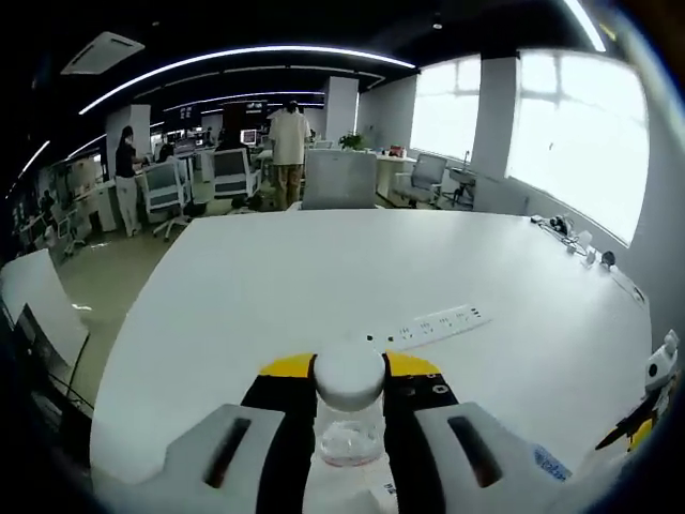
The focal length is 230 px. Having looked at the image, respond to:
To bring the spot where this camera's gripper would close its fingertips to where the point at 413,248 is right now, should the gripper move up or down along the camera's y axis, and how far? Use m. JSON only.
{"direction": "up", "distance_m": 0.067}

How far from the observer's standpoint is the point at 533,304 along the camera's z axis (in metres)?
0.412

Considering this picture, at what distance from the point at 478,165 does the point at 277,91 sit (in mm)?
5012

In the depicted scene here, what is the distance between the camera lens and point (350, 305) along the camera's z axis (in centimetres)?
39.8

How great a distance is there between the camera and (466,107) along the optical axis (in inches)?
97.38

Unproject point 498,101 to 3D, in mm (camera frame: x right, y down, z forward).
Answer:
(1840, -1905, 1850)

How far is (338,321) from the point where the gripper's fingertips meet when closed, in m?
0.245

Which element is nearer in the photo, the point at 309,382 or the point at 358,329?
the point at 309,382

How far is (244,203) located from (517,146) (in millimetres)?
3573

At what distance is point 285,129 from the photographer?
2068mm

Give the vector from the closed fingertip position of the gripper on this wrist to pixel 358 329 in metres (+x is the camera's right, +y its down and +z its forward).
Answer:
(0.016, 0.069, 0.225)

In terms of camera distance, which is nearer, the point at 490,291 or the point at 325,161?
the point at 490,291

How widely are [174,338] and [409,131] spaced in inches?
186.90

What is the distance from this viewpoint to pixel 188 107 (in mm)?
1945

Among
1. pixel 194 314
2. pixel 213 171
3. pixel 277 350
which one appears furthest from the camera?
pixel 213 171

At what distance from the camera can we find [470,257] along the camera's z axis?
1.934 feet

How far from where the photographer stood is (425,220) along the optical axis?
2.670 ft

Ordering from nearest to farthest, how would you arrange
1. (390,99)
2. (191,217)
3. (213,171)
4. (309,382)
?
(309,382)
(213,171)
(191,217)
(390,99)

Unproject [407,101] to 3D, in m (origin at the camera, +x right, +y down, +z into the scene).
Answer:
(1.193, -3.193, 3.802)

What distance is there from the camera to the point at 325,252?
552 mm

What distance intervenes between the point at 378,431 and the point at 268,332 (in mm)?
218

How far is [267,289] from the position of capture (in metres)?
0.412

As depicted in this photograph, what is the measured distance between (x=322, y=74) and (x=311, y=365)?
597.7 cm

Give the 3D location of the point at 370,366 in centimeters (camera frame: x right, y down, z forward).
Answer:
(0.9, 5.0, 9.3)

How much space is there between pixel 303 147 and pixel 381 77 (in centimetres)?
389.4

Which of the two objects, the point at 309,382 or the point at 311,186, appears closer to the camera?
the point at 309,382

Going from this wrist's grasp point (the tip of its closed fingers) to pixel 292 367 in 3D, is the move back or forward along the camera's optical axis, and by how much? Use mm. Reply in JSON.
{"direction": "back", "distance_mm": 32}
